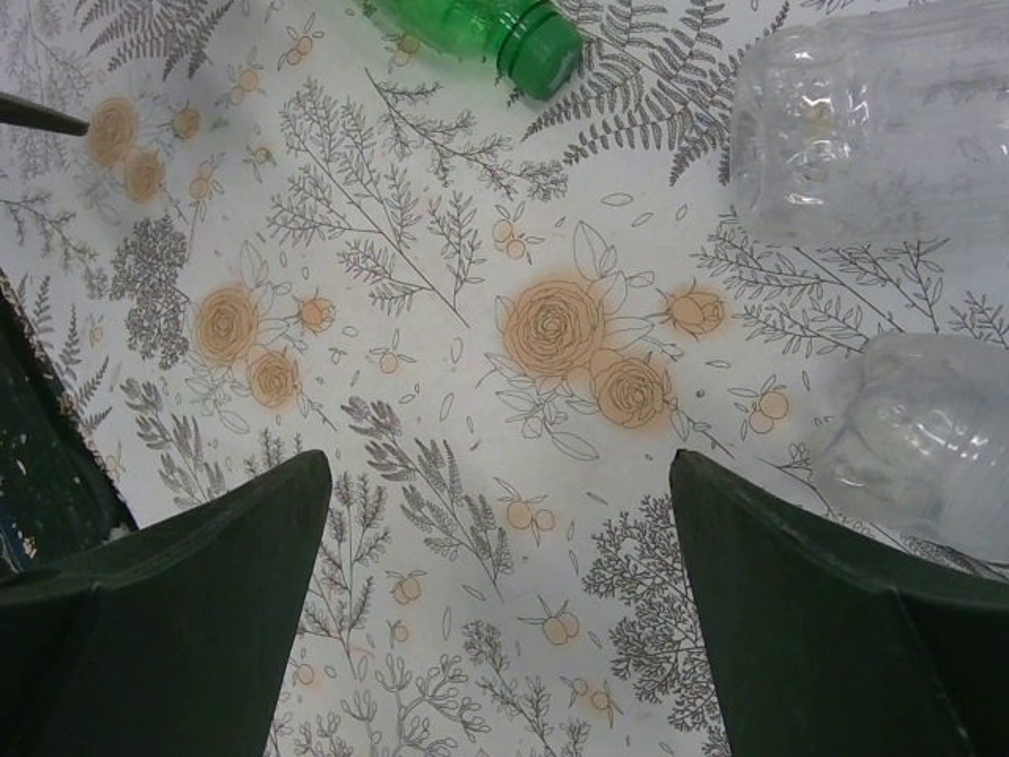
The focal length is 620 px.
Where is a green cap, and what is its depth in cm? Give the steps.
Position in the image: (541, 51)
Edge pixels: (512, 28), (569, 75)
Size in the image = √((569 − 512)² + (75 − 28)²) = 74 px
Real size ≈ 2.9 cm
Distance from the camera = focal length × real size ÷ size in the image = 620 × 2.9 ÷ 74 = 24.3 cm
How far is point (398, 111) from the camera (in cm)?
28.6
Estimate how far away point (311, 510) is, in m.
0.14
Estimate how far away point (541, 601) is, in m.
0.25
